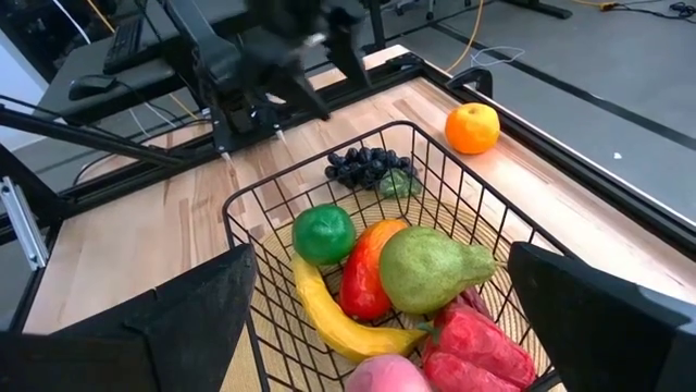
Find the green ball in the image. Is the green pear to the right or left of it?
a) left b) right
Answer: b) right
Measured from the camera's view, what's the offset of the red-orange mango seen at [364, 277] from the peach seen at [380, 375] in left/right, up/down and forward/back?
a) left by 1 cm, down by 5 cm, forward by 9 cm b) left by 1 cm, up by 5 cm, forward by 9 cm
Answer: b) left by 1 cm, up by 5 cm, forward by 9 cm
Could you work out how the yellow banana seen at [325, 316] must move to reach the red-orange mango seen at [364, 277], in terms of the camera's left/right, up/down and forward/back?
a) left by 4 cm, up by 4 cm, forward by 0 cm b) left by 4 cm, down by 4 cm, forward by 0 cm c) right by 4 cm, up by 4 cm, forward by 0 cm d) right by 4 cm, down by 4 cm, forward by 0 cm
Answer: c) right by 4 cm, up by 4 cm, forward by 0 cm
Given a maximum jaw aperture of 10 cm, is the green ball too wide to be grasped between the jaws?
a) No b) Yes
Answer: a) No
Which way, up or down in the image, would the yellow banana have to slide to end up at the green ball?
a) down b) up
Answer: b) up
